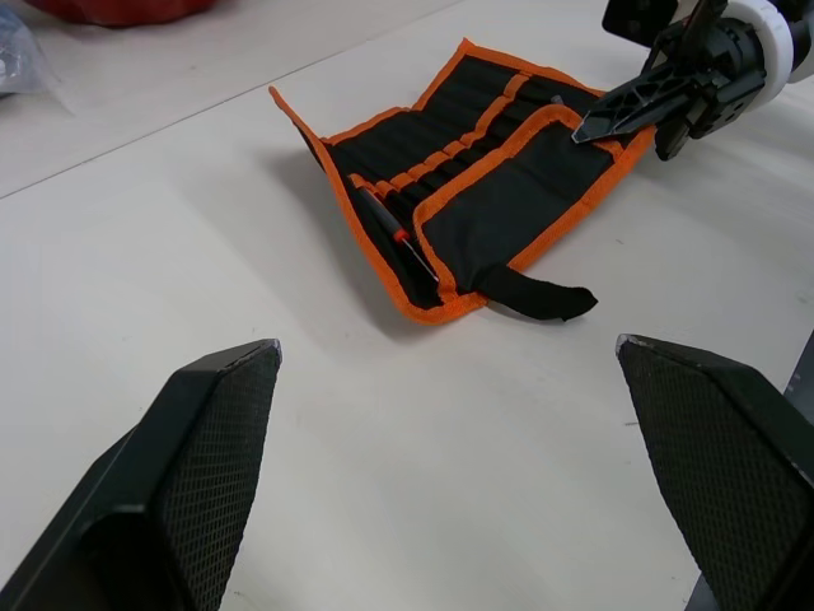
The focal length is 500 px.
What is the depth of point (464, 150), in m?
0.314
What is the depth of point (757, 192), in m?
0.309
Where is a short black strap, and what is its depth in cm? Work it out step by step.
Location: (538, 299)
Edge pixels: (475, 280), (588, 311)
Apparent size = sqrt((588 - 475)**2 + (311 - 280)**2) = 117 px
True size ~ 5.7 cm
Distance = focal length * true size / apparent size = 500 * 5.7 / 117 = 24.4 cm
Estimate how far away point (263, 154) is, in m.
0.321
